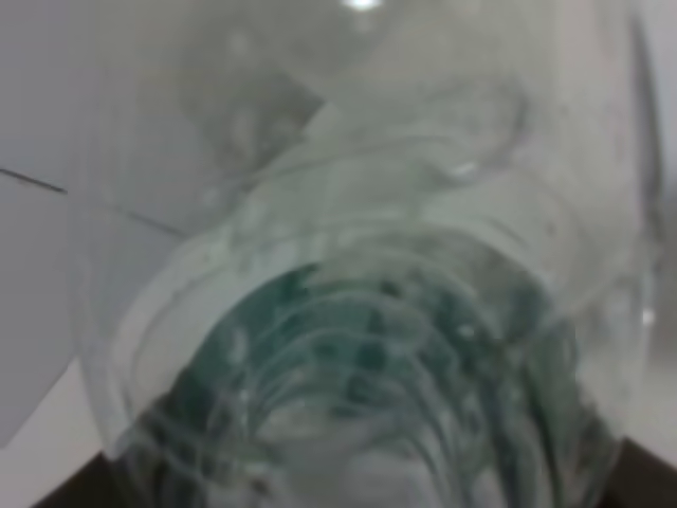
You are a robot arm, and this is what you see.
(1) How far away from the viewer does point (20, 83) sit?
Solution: 38.1 cm or so.
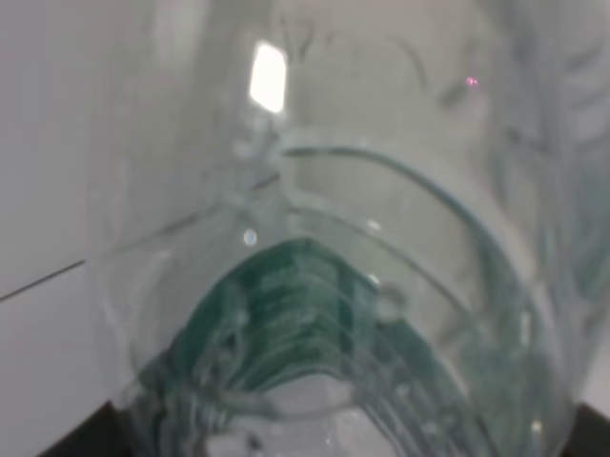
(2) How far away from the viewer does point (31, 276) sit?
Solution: 37.4 cm or so.
